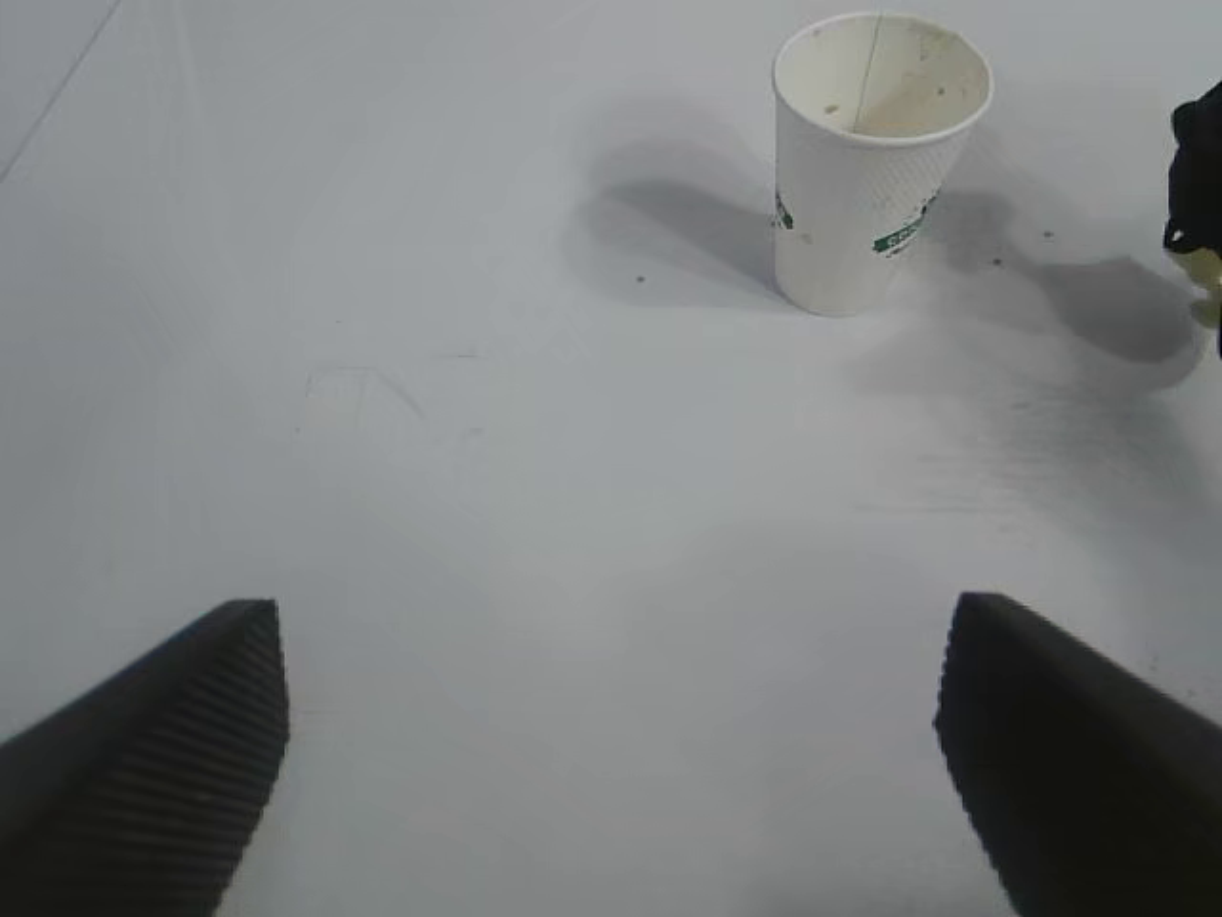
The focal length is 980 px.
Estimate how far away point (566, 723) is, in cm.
37.8
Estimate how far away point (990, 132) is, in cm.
57.7
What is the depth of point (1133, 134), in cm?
57.6
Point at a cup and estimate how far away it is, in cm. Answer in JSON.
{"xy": [884, 94], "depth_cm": 47.2}
